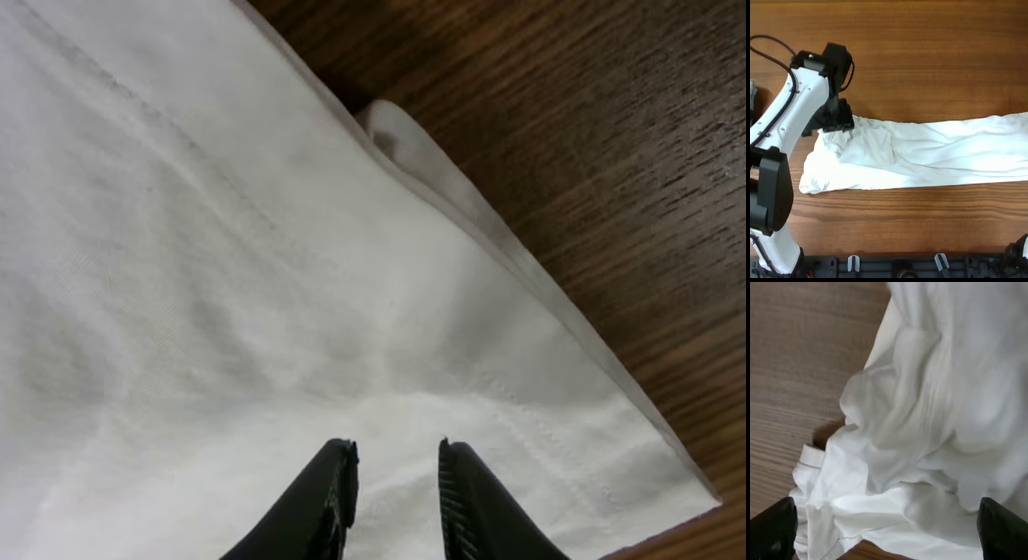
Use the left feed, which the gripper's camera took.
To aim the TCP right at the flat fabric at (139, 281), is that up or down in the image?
up
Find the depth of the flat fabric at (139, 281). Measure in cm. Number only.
10.3
